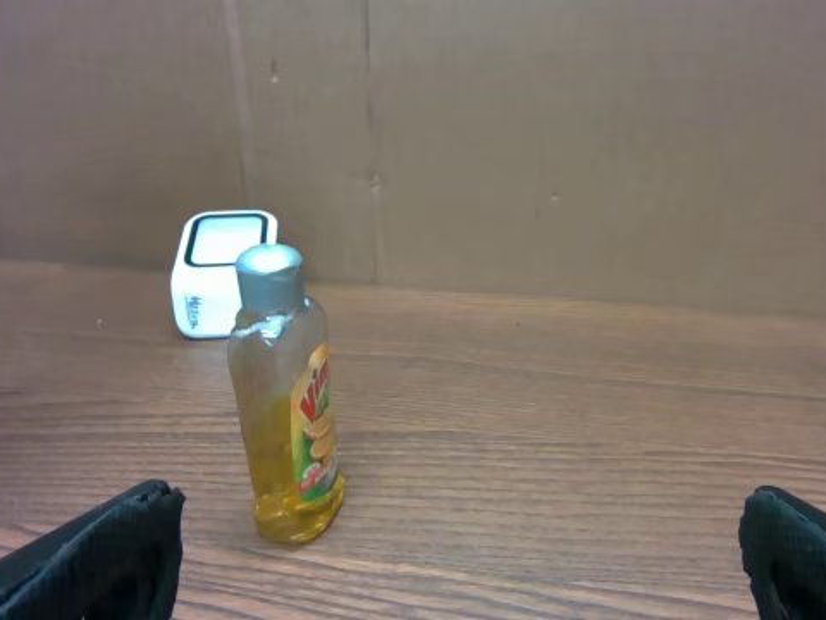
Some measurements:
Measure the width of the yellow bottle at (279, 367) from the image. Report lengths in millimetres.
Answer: About 46 millimetres.
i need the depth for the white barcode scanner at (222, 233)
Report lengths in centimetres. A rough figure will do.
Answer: About 55 centimetres.
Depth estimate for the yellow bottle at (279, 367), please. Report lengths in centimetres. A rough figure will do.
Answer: About 27 centimetres.
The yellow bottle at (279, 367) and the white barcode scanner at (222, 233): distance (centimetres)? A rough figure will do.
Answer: About 33 centimetres.
